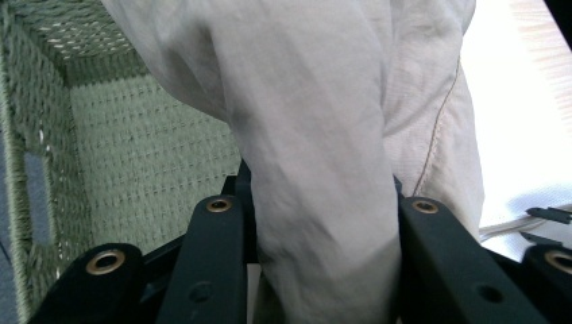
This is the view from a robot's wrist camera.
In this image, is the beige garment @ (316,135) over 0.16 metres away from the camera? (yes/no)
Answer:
no
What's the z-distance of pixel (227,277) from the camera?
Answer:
0.054 metres
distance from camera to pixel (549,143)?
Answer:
0.434 metres
